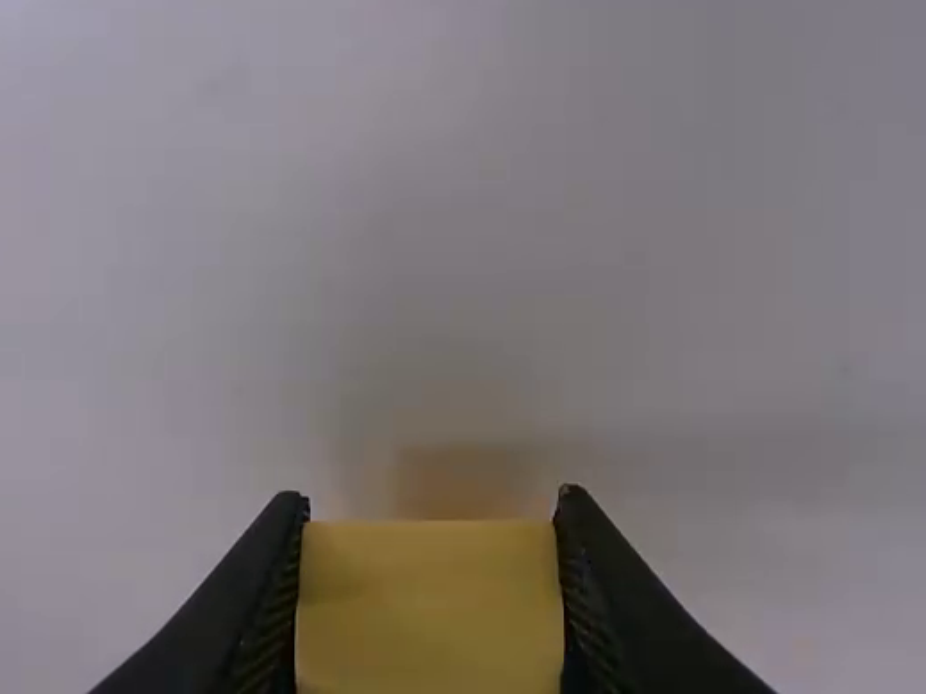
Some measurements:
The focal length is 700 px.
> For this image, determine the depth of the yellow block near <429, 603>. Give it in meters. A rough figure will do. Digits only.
0.08
